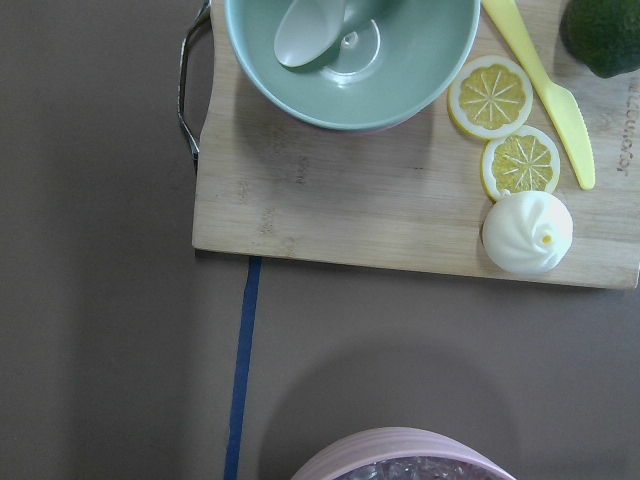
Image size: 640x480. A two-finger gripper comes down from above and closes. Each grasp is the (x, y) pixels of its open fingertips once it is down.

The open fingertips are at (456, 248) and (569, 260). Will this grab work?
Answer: Yes

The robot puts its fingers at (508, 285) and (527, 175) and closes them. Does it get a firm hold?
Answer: Yes

